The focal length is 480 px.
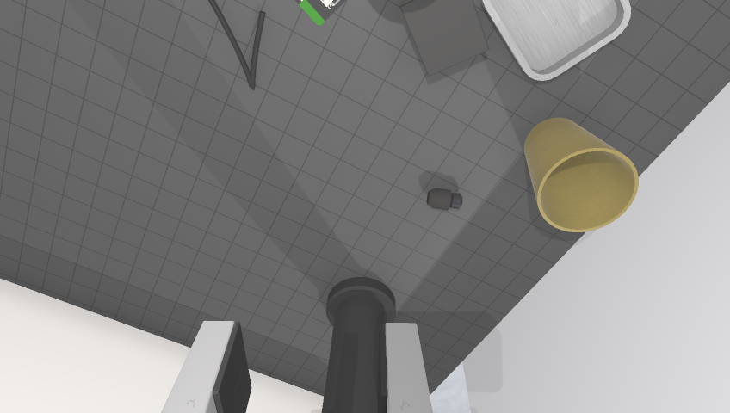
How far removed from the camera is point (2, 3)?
45.2 cm

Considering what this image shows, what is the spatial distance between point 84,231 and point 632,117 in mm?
633

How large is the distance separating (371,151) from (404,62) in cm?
10.1

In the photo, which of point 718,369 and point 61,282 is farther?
point 61,282

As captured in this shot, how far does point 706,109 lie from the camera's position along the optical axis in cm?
68.9

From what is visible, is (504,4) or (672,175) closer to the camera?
(504,4)

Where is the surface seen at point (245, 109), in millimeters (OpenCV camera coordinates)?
(-123, -100, 498)

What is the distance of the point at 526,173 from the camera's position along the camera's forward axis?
1.718 ft

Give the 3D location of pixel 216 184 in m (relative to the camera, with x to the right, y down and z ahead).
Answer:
(-0.169, -0.025, 0.546)

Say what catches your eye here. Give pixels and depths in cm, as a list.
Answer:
- cup (580, 178): 48.5 cm
- plug (444, 199): 52.0 cm
- tray (556, 30): 44.2 cm

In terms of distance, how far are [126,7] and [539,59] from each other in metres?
0.391

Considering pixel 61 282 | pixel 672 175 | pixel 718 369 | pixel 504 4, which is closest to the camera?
pixel 504 4

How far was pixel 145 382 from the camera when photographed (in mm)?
621

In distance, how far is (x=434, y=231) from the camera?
56.8 centimetres

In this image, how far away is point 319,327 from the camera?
65.9 cm

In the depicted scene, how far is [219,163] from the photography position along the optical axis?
0.532 meters

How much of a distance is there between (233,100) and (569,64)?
32.7 cm

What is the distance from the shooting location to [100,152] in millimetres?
530
